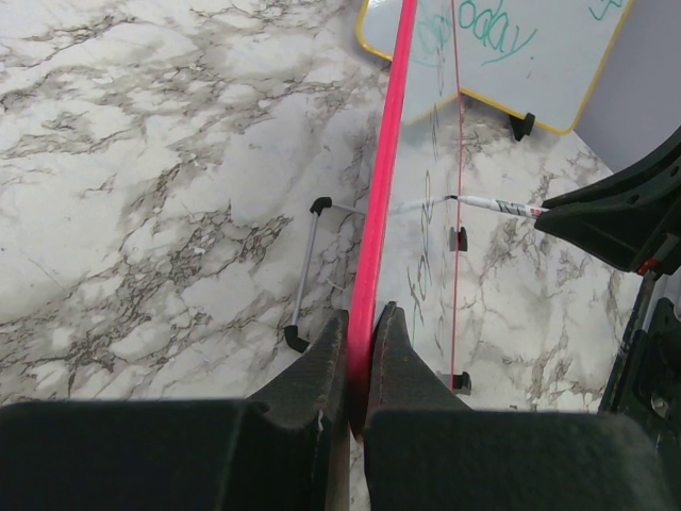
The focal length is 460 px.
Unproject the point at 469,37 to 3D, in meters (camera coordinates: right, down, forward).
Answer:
(0.169, -0.284, 0.587)

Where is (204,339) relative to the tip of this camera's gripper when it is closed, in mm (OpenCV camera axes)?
(-109, 42, 207)

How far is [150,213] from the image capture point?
383mm

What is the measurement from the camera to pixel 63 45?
42.2 cm

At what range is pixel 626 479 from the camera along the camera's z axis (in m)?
0.031

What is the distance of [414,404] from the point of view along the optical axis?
7.7 cm

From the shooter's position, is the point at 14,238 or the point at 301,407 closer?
the point at 301,407

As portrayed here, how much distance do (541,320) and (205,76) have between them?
0.444 meters

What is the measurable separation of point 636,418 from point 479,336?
0.229 metres

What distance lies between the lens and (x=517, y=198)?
59.7 centimetres

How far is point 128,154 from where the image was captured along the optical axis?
39.8cm

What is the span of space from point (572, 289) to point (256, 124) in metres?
0.427

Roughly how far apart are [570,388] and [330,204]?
330 millimetres

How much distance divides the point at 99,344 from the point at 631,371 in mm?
560

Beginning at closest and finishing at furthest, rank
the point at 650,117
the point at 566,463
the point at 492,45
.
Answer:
1. the point at 566,463
2. the point at 492,45
3. the point at 650,117

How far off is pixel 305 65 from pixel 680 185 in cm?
41.0

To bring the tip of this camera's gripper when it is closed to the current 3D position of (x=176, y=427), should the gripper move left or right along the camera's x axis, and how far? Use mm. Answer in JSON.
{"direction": "left", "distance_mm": 21}

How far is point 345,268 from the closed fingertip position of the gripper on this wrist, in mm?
285

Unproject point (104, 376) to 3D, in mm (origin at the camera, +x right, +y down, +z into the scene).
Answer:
(-155, 80, 320)

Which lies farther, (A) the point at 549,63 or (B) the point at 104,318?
(A) the point at 549,63

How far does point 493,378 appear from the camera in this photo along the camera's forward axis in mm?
447

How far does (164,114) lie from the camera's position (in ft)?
1.414

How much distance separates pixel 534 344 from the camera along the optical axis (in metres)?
0.491

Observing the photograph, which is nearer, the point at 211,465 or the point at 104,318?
the point at 211,465

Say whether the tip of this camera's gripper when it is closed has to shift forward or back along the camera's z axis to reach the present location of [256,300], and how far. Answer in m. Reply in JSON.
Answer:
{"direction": "forward", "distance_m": 0.237}

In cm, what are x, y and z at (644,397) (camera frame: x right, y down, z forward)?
(36.3, 17.0, 51.1)

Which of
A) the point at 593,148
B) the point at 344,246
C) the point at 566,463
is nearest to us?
the point at 566,463
